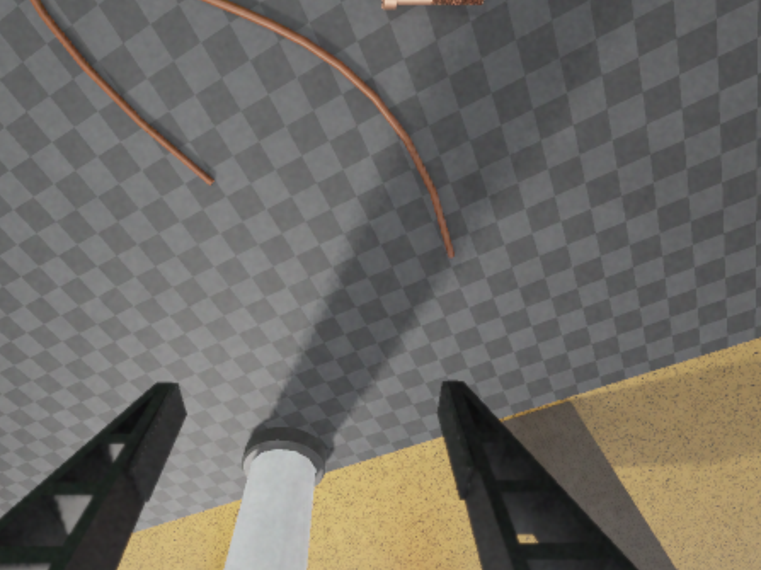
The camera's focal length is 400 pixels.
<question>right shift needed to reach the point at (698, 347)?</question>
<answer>yes</answer>
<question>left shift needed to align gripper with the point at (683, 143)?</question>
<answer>no</answer>
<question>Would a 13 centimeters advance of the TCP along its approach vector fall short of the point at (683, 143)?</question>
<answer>yes</answer>
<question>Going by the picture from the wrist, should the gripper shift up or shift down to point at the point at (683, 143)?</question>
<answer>up</answer>
